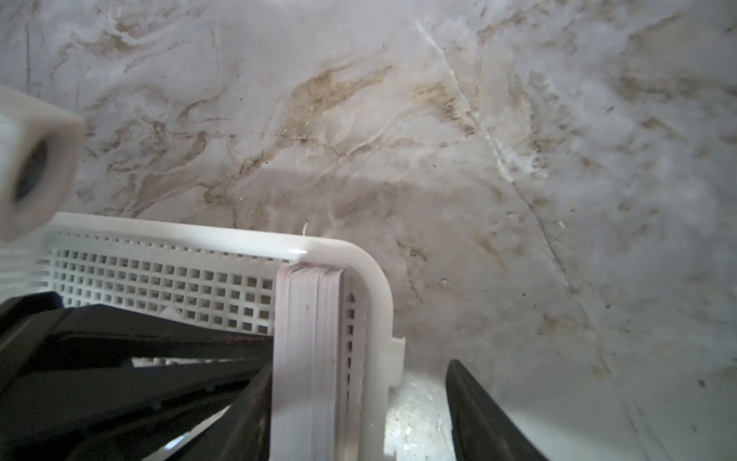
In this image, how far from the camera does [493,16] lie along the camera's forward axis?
0.119 metres

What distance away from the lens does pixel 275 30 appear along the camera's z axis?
0.149 m

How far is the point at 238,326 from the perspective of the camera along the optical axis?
141mm

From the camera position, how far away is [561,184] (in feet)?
0.358

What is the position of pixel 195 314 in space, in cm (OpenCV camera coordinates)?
(-9.6, 4.6, 14.8)

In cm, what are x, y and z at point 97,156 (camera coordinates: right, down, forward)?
(-18.7, -4.8, 18.2)

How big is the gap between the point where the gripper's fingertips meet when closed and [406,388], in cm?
4.0

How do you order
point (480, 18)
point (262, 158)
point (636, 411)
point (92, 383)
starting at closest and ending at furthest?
point (92, 383) → point (636, 411) → point (480, 18) → point (262, 158)

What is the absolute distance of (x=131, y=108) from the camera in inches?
6.91

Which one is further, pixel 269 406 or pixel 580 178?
pixel 580 178

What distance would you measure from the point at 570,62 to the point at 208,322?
0.214 meters

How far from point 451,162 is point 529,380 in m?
0.094

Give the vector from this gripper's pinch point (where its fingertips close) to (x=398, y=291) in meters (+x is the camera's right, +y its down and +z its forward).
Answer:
(0.018, -0.022, 0.030)

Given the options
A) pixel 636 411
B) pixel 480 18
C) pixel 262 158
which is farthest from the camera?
pixel 262 158

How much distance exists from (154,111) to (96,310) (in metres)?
0.129

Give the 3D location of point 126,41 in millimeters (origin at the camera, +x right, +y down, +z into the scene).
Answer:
(-164, -122, 179)

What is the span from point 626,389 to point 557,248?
2.19 inches

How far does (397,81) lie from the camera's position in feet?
0.424

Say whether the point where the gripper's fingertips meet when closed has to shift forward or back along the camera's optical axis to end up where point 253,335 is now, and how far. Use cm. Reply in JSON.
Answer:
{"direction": "forward", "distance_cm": 2.4}

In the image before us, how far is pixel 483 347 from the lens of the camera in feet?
0.374

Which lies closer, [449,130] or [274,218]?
[449,130]

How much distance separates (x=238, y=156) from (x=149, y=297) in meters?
0.098

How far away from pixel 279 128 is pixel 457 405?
0.145 metres

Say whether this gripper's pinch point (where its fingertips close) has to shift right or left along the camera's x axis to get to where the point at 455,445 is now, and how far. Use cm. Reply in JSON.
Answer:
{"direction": "right", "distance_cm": 3.2}

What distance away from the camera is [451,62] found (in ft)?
0.403

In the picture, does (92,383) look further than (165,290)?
No

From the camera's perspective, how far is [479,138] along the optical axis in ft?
0.388
